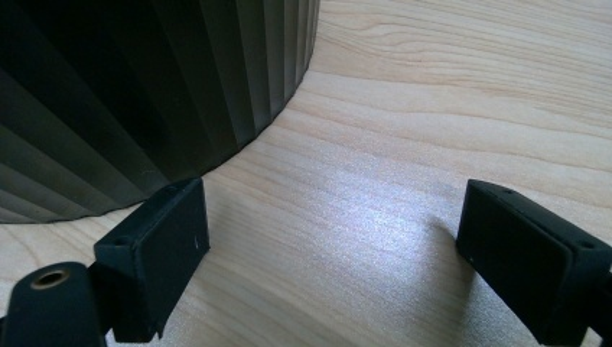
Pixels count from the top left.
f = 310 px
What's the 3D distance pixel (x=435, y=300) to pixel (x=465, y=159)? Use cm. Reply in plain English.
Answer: The straight-line distance between pixel (x=435, y=300) and pixel (x=465, y=159) is 5 centimeters.
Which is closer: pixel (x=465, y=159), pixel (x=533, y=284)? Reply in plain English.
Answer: For pixel (x=465, y=159) versus pixel (x=533, y=284), closer to the camera is pixel (x=533, y=284).
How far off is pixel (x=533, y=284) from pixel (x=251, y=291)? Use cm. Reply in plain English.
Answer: The 3D distance between pixel (x=251, y=291) and pixel (x=533, y=284) comes to 7 centimeters.
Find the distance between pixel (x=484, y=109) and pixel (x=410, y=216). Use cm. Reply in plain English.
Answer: In the real scene, pixel (x=484, y=109) and pixel (x=410, y=216) are separated by 6 centimeters, point to point.
